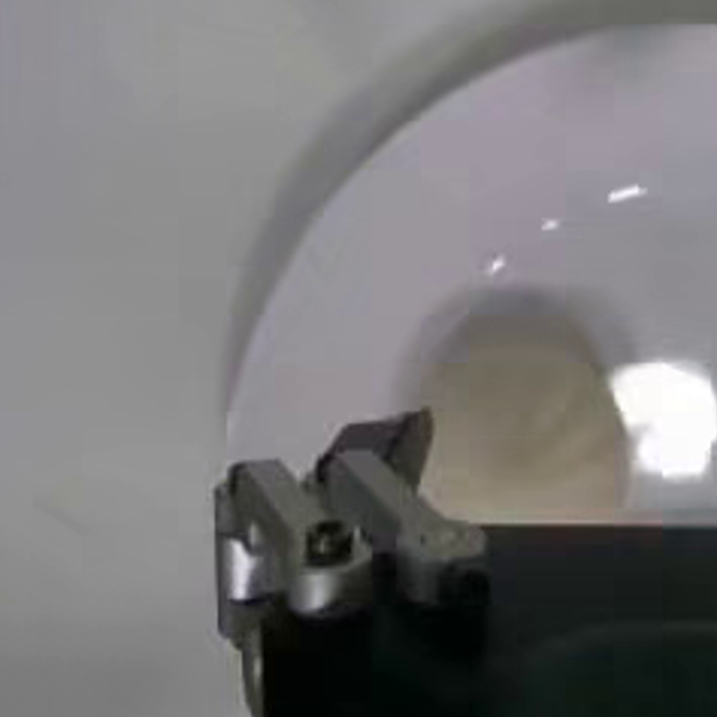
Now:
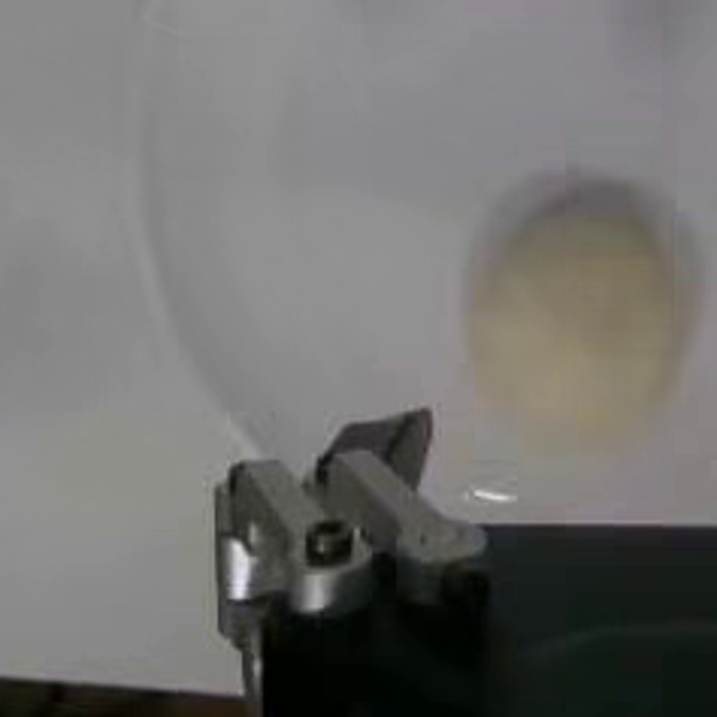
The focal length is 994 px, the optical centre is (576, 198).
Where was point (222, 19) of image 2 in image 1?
[306, 410]
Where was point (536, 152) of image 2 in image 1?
[634, 485]
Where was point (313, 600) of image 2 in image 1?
on the gripper
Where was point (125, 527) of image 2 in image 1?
out of view
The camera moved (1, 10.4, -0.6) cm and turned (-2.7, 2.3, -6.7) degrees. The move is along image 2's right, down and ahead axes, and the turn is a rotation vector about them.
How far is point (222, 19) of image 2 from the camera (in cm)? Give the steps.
In image 1: (306, 410)
Lens distortion: small
Corrected for the turn = (306, 410) rotated by (2.7, -2.3, 6.7) degrees = (245, 329)
Disparity in y = 329 - 19 = 310 px
Pixels from centre = 329 - 198 = 131 px
Depth = (focal length × move down - pixels from centre × move ahead) / disparity = (994 × 10.4 - 131 × (-0.6)) / 310 = (10337.6 - (-78.6)) / 310 = 10416.2 / 310 = 33.6 cm
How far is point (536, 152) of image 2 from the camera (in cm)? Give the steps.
In image 1: (634, 485)
Lens distortion: small
Corrected for the turn = (634, 485) rotated by (2.7, -2.3, 6.7) degrees = (563, 437)
Disparity in y = 437 - 152 = 285 px
Pixels from centre = 437 - 198 = 239 px
Depth = (focal length × move down - pixels from centre × move ahead) / disparity = (994 × 10.4 - 239 × (-0.6)) / 285 = (10337.6 - (-143.4)) / 285 = 10481 / 285 = 36.8 cm
